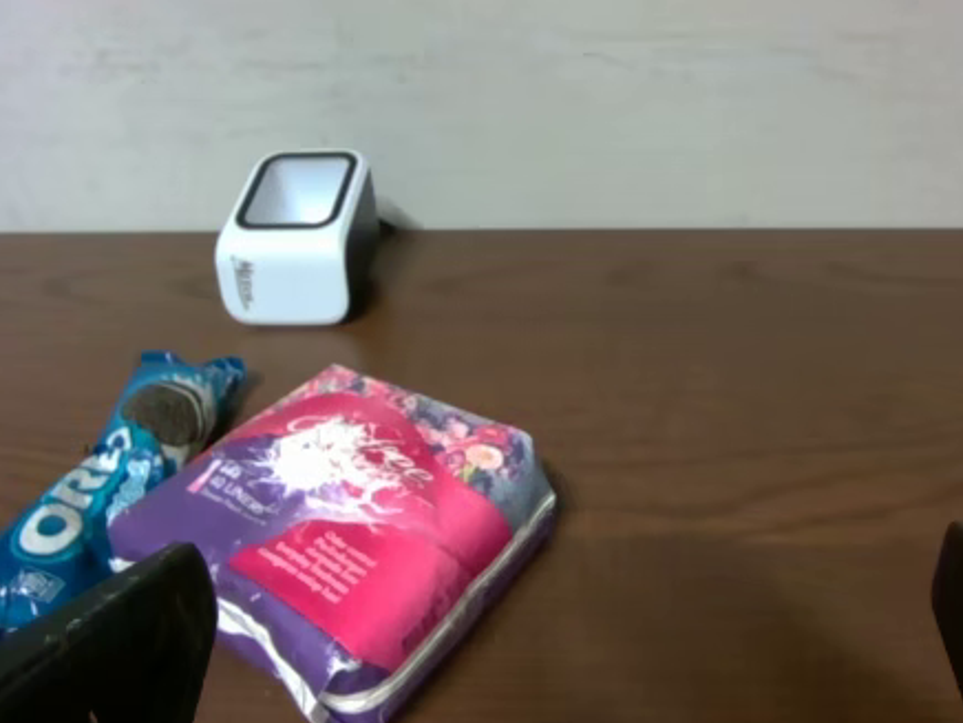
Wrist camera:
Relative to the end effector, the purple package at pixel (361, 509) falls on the left.
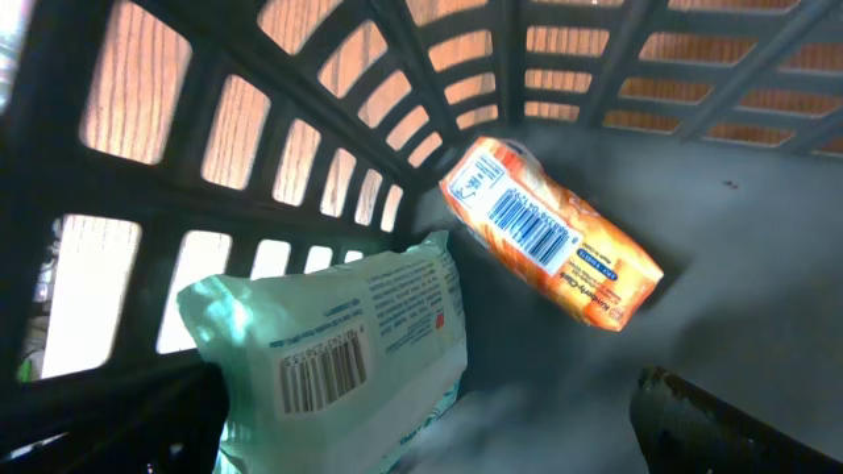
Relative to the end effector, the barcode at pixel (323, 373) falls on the left.
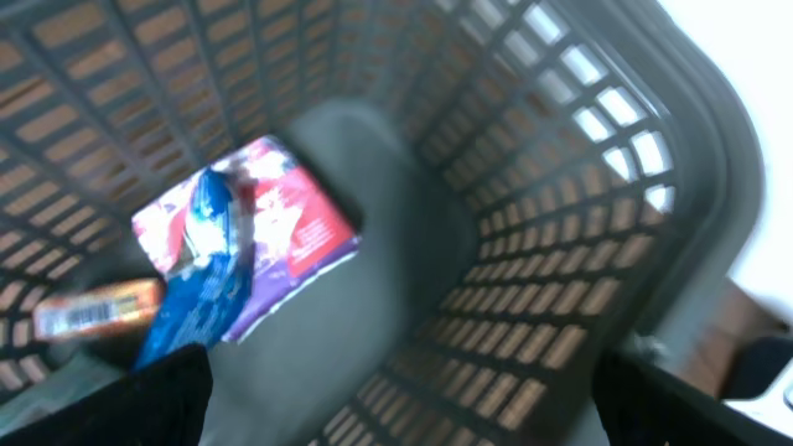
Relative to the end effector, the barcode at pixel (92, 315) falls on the left.
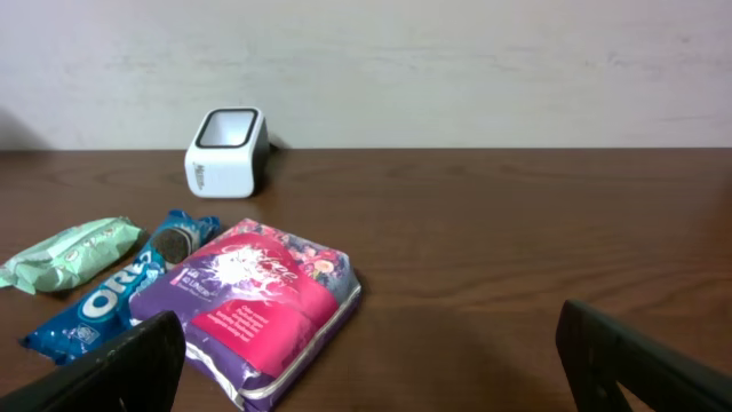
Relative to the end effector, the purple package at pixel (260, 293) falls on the left.
